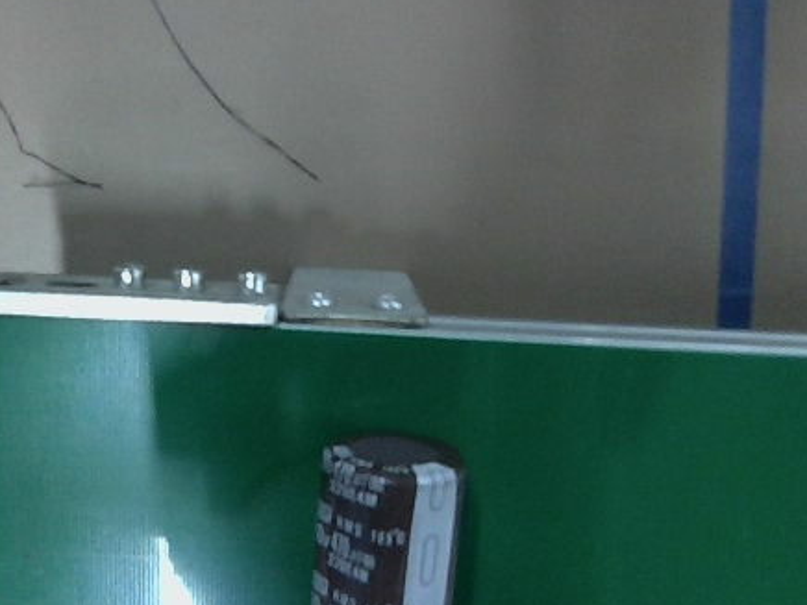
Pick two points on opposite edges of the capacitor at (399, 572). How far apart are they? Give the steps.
Real size ≈ 3.1 cm
Endpoints: (317, 565), (451, 578)
Size in pixels = √((451 - 317)² + (578 - 565)²) = 135 px
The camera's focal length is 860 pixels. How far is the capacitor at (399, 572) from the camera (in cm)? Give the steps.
Distance from the camera = focal length · real size / size in pixels = 860 · 3.1 / 135 = 19.7 cm
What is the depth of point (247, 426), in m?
0.20
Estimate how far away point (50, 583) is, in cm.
20.9
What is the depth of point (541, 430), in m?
0.20
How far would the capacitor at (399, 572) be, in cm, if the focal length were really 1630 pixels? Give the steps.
Distance from the camera = focal length · real size / size in pixels = 1630 · 3.1 / 135 = 37.4 cm
